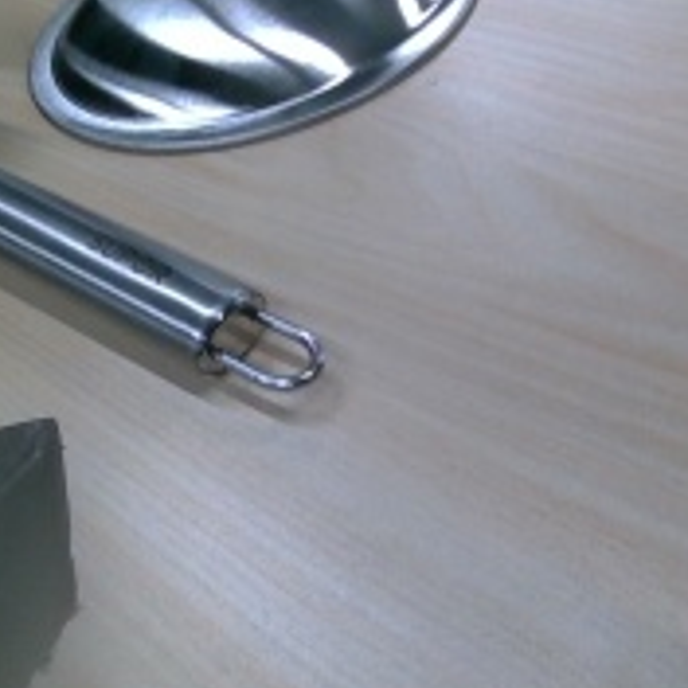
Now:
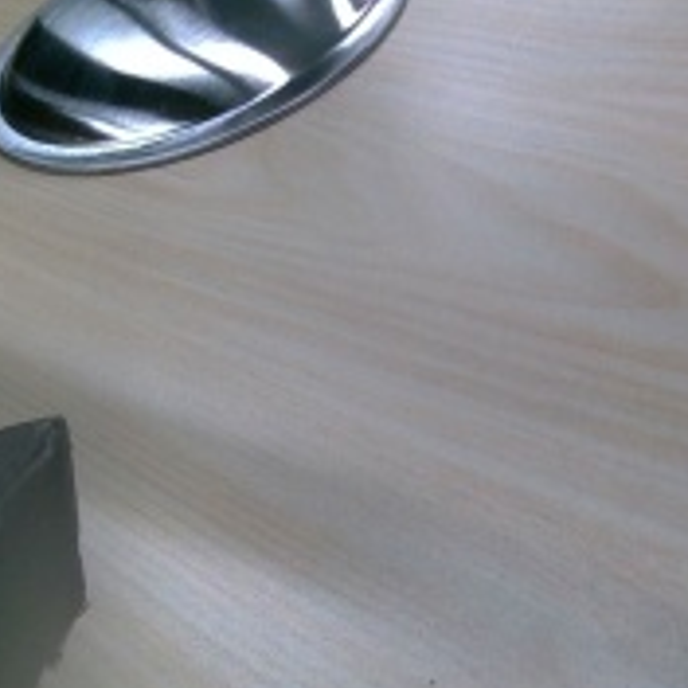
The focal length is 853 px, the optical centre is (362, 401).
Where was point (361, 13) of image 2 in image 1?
[429, 13]
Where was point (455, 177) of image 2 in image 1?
[528, 184]
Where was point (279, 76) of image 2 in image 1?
[341, 69]
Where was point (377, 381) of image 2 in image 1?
[447, 387]
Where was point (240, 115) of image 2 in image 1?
[302, 104]
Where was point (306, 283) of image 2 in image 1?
[373, 281]
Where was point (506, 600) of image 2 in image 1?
[580, 621]
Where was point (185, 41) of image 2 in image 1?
[246, 26]
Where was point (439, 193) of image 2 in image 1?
[512, 199]
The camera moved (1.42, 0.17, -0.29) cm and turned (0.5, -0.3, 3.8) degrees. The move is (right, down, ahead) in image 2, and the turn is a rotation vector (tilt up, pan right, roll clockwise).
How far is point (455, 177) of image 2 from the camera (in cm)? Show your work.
Same point in image 1: (528, 184)
Lens distortion: small
Without the rotation = (528, 184) rotated by (-0.5, 0.3, -3.8) degrees = (518, 181)
Disparity in x = 518 - 455 = 63 px
Pixels from centre = 518 - 362 = 156 px
Depth = (focal length * move right - pixels from centre * move ahead) / disparity = (853 * 1.42 - 156 * (-0.29)) / 63 = (1211.26 - (-45.24)) / 63 = 1256.5 / 63 = 19.9 cm
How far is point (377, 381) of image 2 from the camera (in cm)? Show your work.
Same point in image 1: (447, 387)
Lens distortion: small
Without the rotation = (447, 387) rotated by (-0.5, 0.3, -3.8) degrees = (451, 389)
Disparity in x = 451 - 377 = 74 px
Pixels from centre = 451 - 362 = 89 px
Depth = (focal length * move right - pixels from centre * move ahead) / disparity = (853 * 1.42 - 89 * (-0.29)) / 74 = (1211.26 - (-25.81)) / 74 = 1237.07 / 74 = 16.7 cm
